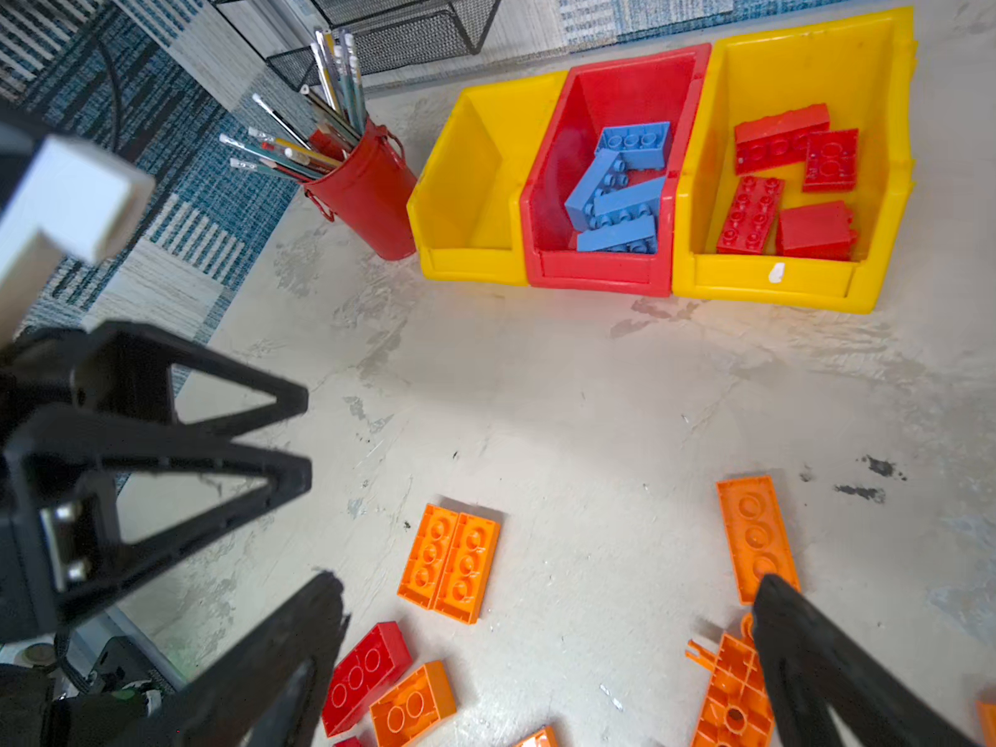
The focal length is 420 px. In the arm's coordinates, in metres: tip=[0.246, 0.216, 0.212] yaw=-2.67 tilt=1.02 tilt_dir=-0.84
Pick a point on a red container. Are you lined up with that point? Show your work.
Red container: at (643, 89)
Going straight down, the gripper lands at: (667, 612)
Offset right in the image ≈ 0.041 m (as if seen from straight overhead; perspective puts the point's pixel left of the landing spot)
Offset up in the image ≈ 0.365 m
Image right, in the arm's axes = (cos(yaw), sin(yaw)) = (cos(-2.67), sin(-2.67)) = (-0.891, -0.454)
Image up, in the arm's axes = (-sin(yaw), cos(yaw)) = (0.454, -0.891)
Move = offset right · image right + offset up · image up = 0.041 · (-0.891, -0.454) + 0.365 · (0.454, -0.891) = (0.129, -0.344) m
New position = tip + move = (0.246, 0.216) + (0.129, -0.344) = (0.375, -0.128) m
Distance to move = √(0.129² + (-0.344)²) = 0.367 m
Lined up (within 0.02 m)? 0.367 ≥ 0.02, so no
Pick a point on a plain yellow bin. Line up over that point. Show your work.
Plain yellow bin: at (843, 63)
Going straight down, the gripper lands at: (667, 612)
Offset right in the image ≈ 0.174 m
Offset up in the image ≈ 0.312 m
Image right, in the arm's axes = (cos(yaw), sin(yaw)) = (cos(-2.67), sin(-2.67)) = (-0.891, -0.454)
Image up, in the arm's axes = (-sin(yaw), cos(yaw)) = (0.454, -0.891)
Move = offset right · image right + offset up · image up = 0.174 · (-0.891, -0.454) + 0.312 · (0.454, -0.891) = (-0.013, -0.357) m
New position = tip + move = (0.246, 0.216) + (-0.013, -0.357) = (0.233, -0.141) m
Distance to move = √((-0.013)² + (-0.357)²) = 0.357 m
Lined up already (within 0.02 m)? 0.357 ≥ 0.02, so no
